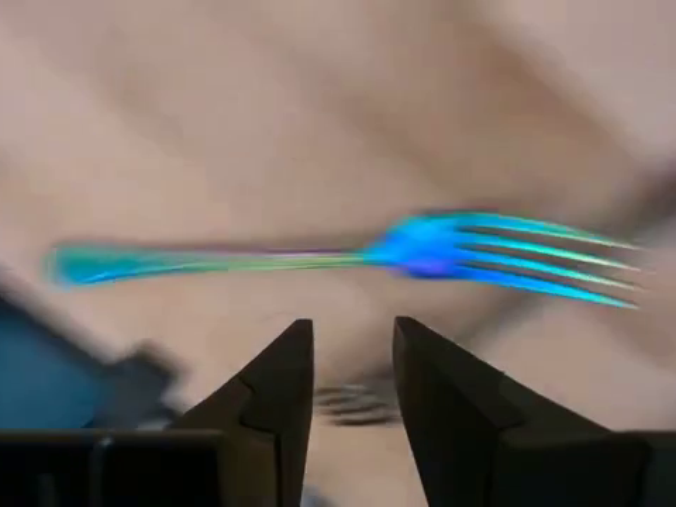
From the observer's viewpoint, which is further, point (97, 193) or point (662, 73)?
point (97, 193)

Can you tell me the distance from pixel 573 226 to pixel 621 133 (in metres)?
0.028

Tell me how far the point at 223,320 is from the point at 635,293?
142 millimetres

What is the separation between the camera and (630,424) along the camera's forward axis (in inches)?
6.40

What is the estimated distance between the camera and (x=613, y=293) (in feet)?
0.475

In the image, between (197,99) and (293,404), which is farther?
(197,99)

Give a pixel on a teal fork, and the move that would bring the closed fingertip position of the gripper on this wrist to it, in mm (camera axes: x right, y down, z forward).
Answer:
[433,254], offset (26, -19, 41)

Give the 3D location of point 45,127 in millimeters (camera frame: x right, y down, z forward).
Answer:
(-105, -45, 158)

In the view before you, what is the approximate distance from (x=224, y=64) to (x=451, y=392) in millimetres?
115

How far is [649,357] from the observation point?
0.151 m

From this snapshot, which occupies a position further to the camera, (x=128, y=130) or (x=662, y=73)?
(x=128, y=130)

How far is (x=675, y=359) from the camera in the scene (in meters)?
0.150

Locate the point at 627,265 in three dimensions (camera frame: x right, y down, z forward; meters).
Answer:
(0.087, 0.004, 0.140)

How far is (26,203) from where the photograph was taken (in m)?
0.174

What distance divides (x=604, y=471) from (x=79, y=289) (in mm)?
198

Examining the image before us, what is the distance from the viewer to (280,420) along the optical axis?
0.060 metres

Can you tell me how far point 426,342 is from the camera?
0.089 m

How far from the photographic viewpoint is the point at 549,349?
0.157 m
